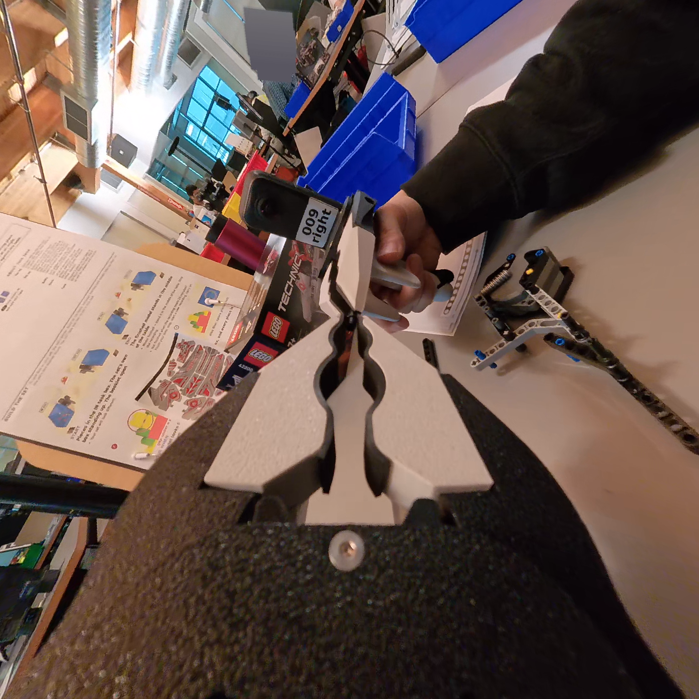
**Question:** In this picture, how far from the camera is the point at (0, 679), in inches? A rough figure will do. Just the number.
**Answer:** 47

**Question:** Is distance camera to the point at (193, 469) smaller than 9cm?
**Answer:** yes

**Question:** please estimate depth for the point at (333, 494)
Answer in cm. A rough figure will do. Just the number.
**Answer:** 33

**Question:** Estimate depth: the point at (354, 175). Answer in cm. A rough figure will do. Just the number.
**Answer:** 49

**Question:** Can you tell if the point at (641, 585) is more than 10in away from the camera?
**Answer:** no

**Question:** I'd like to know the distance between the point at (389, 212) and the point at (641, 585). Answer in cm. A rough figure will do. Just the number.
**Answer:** 26

